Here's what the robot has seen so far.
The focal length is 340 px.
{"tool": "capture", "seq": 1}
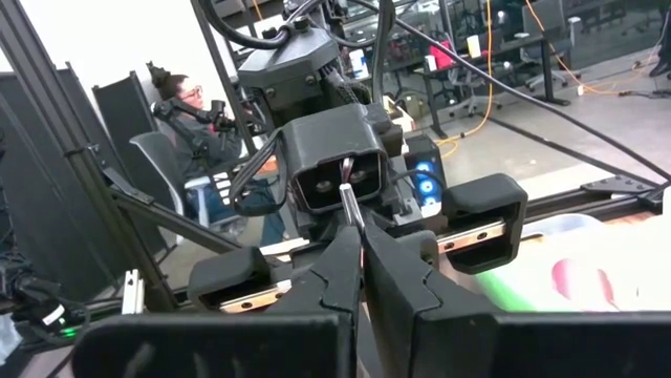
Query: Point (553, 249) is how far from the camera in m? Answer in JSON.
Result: {"result_m": 0.37}
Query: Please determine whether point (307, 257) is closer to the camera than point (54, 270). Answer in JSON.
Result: {"result": true}
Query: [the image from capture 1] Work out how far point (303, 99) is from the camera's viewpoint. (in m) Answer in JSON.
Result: {"result_m": 0.21}
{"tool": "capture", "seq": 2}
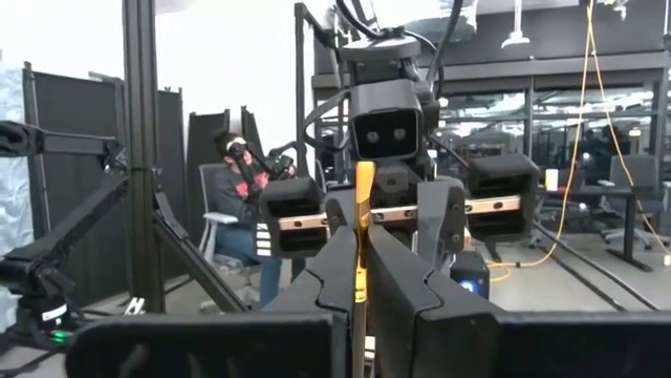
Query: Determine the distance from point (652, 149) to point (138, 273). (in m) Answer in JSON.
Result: {"result_m": 4.86}
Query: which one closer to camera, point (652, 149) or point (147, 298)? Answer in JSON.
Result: {"result": "point (147, 298)"}
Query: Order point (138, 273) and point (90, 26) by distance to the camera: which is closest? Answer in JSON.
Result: {"result": "point (138, 273)"}
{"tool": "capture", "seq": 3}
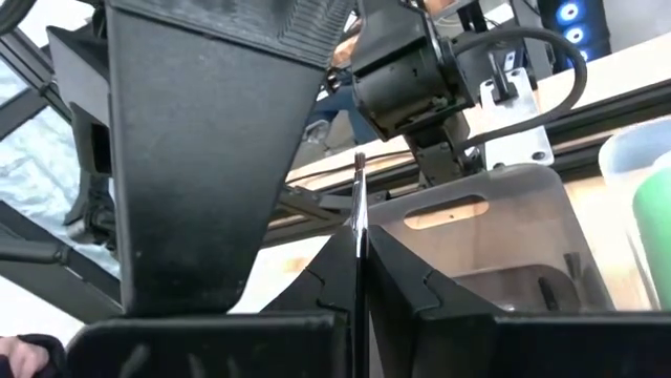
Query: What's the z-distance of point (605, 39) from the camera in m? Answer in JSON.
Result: {"result_m": 1.52}
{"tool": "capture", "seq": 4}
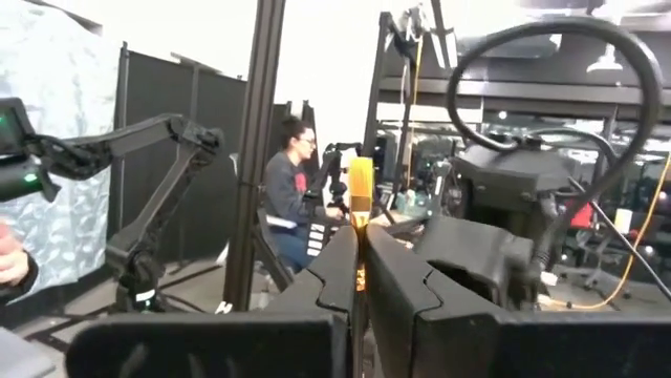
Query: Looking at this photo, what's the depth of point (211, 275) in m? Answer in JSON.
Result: {"result_m": 2.84}
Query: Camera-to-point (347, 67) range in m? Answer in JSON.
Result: {"result_m": 3.49}
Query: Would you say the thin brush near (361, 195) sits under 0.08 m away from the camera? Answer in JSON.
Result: {"result": false}
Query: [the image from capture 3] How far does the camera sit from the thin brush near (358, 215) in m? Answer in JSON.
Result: {"result_m": 0.11}
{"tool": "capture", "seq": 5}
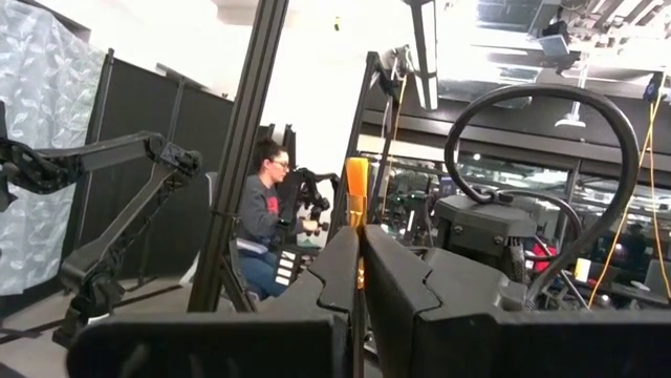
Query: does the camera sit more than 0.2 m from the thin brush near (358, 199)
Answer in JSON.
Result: {"result": false}
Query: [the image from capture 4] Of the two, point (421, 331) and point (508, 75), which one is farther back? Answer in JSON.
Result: {"result": "point (508, 75)"}
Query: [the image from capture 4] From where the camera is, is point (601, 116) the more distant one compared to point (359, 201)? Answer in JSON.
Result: {"result": true}
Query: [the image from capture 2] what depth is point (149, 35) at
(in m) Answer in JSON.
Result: {"result_m": 0.47}
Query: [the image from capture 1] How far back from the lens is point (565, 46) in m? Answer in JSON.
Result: {"result_m": 3.65}
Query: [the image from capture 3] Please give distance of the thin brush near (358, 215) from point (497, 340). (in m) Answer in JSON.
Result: {"result_m": 0.07}
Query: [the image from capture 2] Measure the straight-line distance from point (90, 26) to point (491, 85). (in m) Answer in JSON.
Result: {"result_m": 3.96}
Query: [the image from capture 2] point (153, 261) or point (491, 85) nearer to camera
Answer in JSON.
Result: {"result": "point (153, 261)"}
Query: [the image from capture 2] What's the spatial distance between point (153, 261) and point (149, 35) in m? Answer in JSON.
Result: {"result_m": 0.32}
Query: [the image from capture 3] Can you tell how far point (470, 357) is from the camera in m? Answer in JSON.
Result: {"result_m": 0.04}
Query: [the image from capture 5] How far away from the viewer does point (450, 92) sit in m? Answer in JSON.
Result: {"result_m": 4.02}
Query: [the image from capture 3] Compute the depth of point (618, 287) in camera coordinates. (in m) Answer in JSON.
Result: {"result_m": 0.19}
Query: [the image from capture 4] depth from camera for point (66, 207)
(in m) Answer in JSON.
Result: {"result_m": 2.04}
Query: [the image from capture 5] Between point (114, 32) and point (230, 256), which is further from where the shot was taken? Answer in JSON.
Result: {"result": "point (114, 32)"}
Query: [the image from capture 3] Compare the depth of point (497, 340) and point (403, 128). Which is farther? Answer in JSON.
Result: {"result": "point (403, 128)"}
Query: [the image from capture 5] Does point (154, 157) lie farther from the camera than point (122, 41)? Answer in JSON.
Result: {"result": false}
